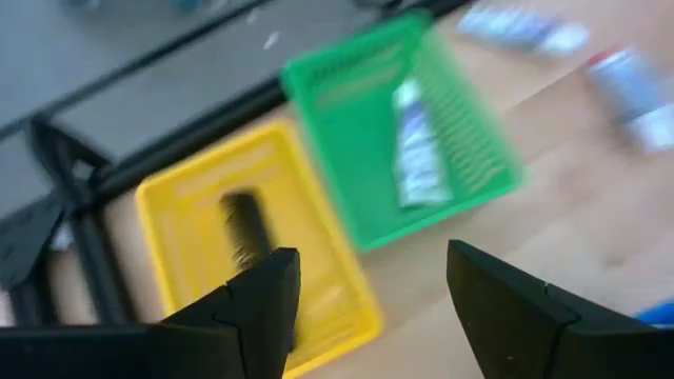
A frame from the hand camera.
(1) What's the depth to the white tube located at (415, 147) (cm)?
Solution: 26.1 centimeters
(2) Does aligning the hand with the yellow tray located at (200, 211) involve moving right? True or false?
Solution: false
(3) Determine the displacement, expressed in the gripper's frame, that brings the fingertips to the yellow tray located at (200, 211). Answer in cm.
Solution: 12.2 centimeters left, 5.0 centimeters down, 15.3 centimeters forward
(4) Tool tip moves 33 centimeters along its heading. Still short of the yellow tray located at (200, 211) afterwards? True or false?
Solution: false
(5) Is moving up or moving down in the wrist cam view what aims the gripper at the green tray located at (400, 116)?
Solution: up
